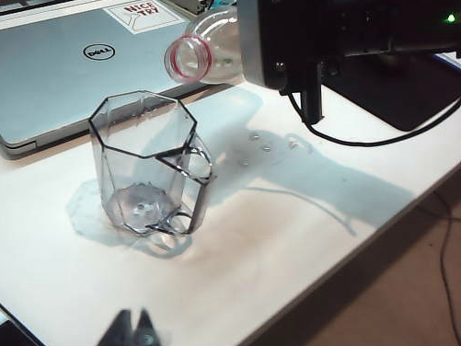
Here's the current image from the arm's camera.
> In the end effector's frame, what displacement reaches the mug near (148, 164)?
left: 1.1 centimeters, then down: 6.5 centimeters, then forward: 19.0 centimeters
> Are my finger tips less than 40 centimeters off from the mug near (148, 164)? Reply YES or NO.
YES
